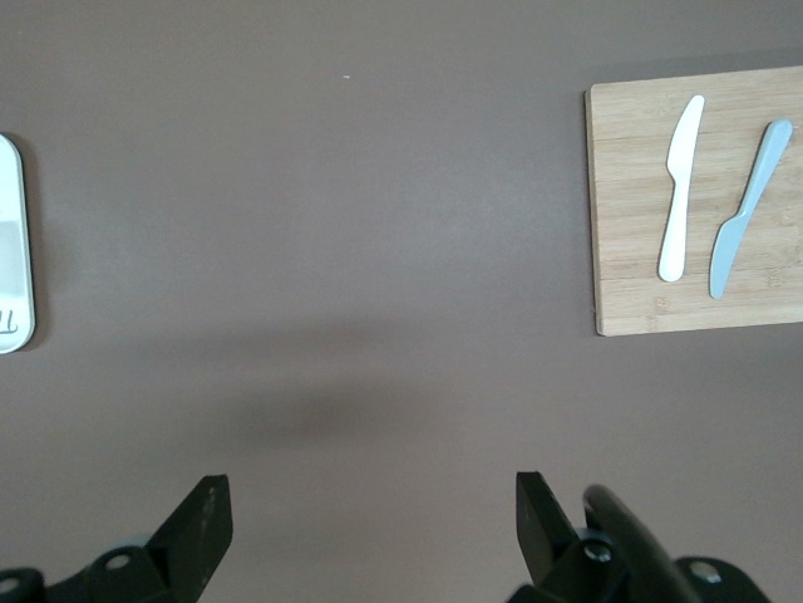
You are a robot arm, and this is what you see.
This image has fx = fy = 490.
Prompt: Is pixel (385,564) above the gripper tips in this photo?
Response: no

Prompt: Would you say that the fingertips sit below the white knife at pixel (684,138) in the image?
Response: yes

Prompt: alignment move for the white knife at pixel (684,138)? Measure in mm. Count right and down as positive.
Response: +275, -179

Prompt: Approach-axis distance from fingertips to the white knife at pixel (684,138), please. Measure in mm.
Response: 306

